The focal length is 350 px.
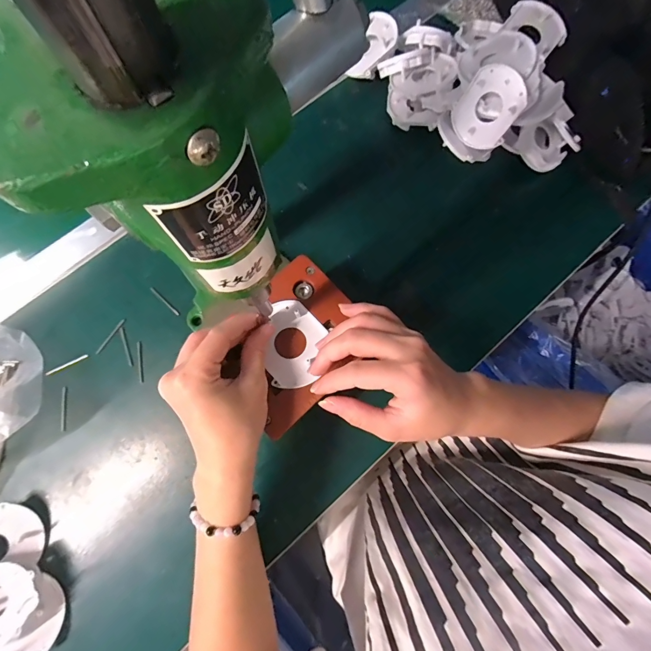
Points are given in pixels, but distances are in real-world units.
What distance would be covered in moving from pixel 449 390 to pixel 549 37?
40.2cm

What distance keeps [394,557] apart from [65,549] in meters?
0.292

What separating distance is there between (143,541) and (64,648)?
0.097 metres

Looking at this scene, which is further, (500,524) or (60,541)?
(60,541)

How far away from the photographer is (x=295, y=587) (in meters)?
0.724

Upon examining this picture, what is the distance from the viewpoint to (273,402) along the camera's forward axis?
0.269 m

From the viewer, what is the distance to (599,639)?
16.3 centimetres

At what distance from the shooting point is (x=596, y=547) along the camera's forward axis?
0.193 meters

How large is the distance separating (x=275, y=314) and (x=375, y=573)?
0.735 ft

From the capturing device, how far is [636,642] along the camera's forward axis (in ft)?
0.511

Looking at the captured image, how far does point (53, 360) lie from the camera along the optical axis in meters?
0.338

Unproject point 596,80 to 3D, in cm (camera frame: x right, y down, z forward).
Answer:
(29.8, -27.0, 38.4)

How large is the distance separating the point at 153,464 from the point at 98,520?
0.066 m

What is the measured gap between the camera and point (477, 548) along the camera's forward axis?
0.234 meters

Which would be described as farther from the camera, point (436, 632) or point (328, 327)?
point (328, 327)

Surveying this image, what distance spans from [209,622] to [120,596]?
12.4 centimetres

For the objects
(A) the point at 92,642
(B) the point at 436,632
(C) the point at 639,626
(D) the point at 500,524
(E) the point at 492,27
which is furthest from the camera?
(E) the point at 492,27

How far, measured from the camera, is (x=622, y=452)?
23.3 centimetres

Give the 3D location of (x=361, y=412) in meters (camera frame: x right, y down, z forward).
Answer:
(0.024, 0.059, 0.235)

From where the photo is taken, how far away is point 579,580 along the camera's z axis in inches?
7.30

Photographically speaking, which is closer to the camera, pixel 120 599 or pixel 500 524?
pixel 500 524

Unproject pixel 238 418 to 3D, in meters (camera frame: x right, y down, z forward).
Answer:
(-0.055, 0.059, 0.222)

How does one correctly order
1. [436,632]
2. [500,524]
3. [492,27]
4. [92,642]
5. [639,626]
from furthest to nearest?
1. [492,27]
2. [92,642]
3. [500,524]
4. [436,632]
5. [639,626]
